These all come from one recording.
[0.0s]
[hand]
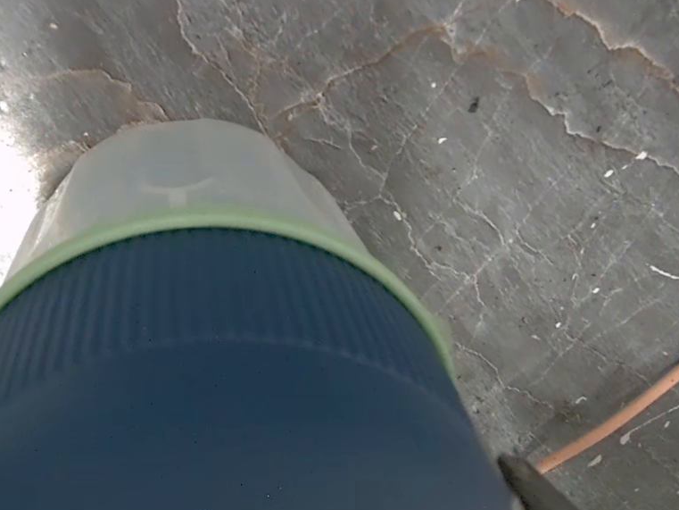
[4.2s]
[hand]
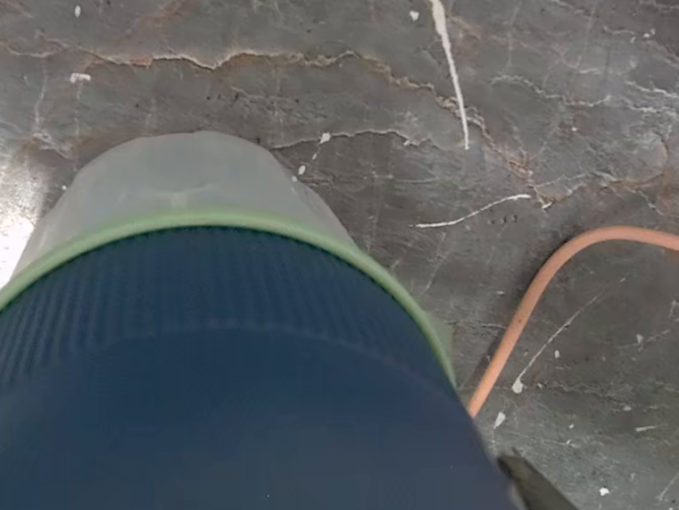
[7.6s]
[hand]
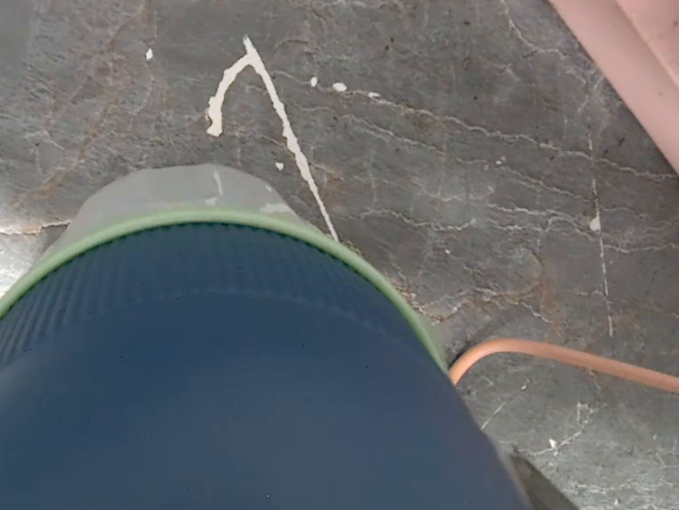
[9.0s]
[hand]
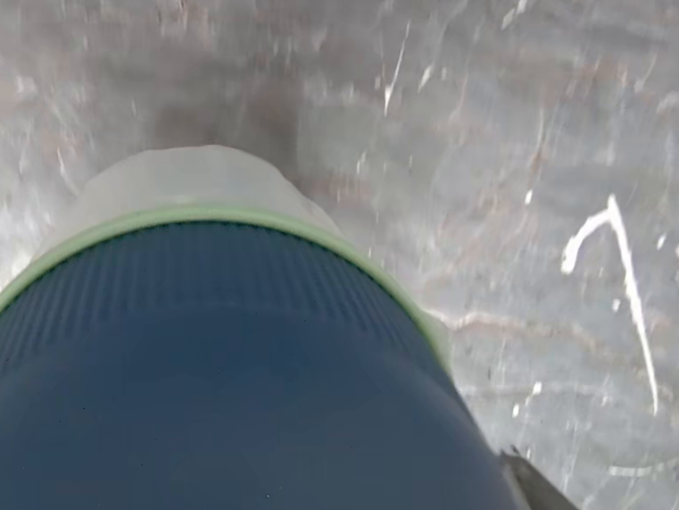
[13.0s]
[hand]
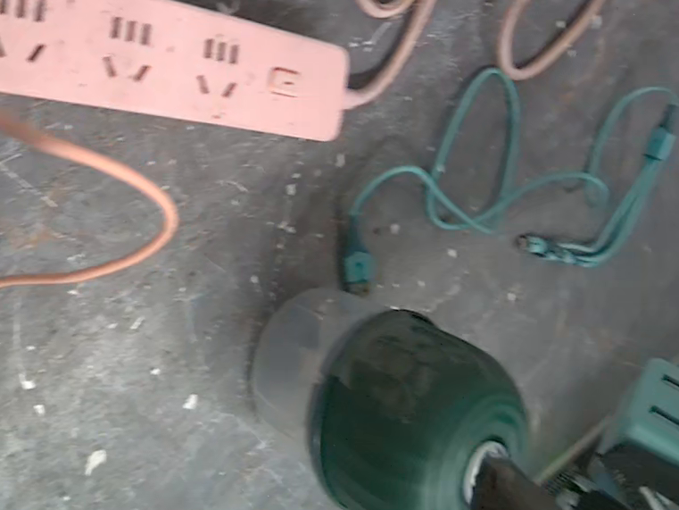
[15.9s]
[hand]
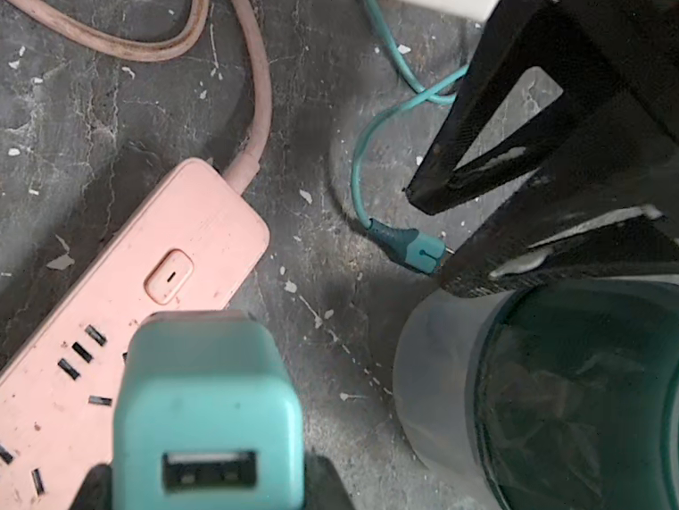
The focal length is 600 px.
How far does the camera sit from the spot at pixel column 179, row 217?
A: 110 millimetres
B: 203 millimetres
B
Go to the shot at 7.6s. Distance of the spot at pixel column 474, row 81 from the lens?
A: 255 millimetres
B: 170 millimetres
B
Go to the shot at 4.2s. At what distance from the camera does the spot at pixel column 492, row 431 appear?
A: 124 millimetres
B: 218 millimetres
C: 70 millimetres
B
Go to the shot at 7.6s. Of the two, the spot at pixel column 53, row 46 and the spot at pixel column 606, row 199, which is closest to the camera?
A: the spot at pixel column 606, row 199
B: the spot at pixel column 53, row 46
B
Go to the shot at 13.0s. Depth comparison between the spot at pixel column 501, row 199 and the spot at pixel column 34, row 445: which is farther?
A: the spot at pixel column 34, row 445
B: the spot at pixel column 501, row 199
B
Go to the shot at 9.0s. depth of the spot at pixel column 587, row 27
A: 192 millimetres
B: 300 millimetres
A
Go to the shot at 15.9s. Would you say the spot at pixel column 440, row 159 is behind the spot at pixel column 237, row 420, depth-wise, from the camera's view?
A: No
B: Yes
B
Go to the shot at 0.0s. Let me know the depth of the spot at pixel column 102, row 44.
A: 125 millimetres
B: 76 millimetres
A
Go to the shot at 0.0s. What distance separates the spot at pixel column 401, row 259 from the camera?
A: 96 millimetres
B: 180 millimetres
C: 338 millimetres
B
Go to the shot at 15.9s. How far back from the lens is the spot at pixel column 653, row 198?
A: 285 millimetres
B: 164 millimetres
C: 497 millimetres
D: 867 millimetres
B
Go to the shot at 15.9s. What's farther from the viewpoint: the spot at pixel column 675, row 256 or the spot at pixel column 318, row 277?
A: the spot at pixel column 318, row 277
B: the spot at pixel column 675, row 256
A
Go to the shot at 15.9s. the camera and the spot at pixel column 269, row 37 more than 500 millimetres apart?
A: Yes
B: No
B
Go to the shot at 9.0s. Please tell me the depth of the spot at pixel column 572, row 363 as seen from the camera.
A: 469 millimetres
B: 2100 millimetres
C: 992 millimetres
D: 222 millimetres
D
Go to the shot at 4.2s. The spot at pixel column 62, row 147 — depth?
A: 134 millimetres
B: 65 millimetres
A
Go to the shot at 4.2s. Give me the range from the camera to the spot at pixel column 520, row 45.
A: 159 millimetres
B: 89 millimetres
A
